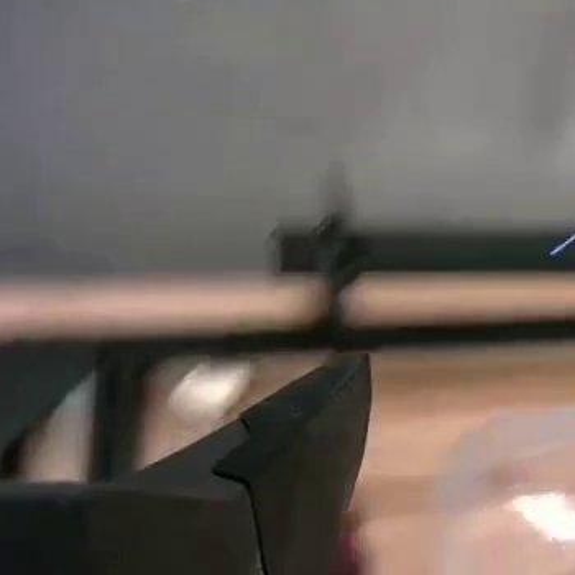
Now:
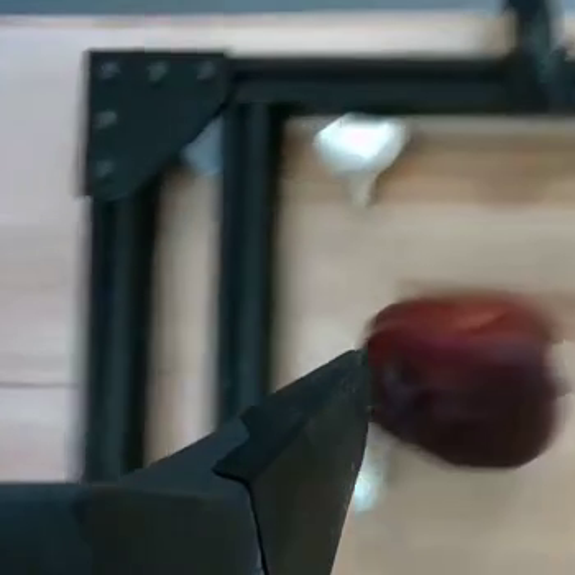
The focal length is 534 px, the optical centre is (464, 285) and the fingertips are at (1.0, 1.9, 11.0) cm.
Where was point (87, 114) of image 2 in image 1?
out of view
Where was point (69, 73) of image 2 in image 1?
out of view
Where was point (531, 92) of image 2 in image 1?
[339, 341]
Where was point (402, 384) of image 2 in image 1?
out of view
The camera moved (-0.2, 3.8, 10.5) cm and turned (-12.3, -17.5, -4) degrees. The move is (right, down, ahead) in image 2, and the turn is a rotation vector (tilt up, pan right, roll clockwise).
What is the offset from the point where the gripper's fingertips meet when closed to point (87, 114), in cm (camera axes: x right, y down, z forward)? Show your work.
Same point in image 1: out of view, so can't triangulate
Estimated depth ≈ 21.1 cm
Right of the camera ≈ -15.1 cm
Down from the camera ≈ -6.9 cm
Offset = (right, down, depth) - fingertips = (-15.1, -6.9, 21.1) - (1.0, 1.9, 11.0) = (-16.1, -8.8, 10.1) cm
Would closing now pinch that exact spot? no
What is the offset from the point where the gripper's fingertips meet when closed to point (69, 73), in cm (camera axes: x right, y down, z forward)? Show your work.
Same point in image 1: out of view, so can't triangulate
Estimated depth ≈ 23.7 cm
Right of the camera ≈ -17.8 cm
Down from the camera ≈ -9.6 cm
Offset = (right, down, depth) - fingertips = (-17.8, -9.6, 23.7) - (1.0, 1.9, 11.0) = (-18.8, -11.5, 12.7) cm
Would closing now pinch that exact spot? no
